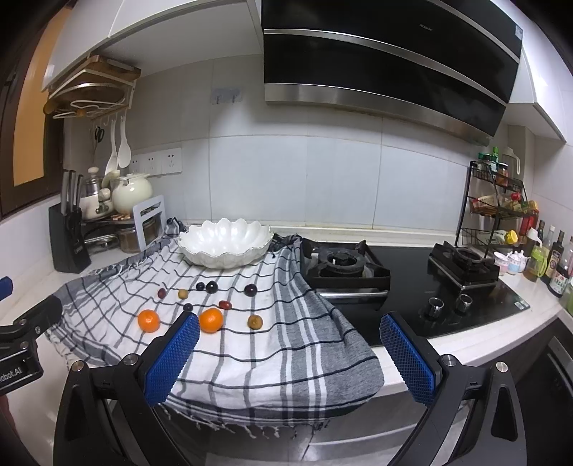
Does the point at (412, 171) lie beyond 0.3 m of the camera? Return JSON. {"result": true}
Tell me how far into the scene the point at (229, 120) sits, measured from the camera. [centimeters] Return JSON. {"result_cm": 62.9}
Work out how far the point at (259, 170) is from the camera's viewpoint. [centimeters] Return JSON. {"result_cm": 70.3}
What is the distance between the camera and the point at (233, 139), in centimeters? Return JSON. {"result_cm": 65.7}
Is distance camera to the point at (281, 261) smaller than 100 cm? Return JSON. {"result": true}
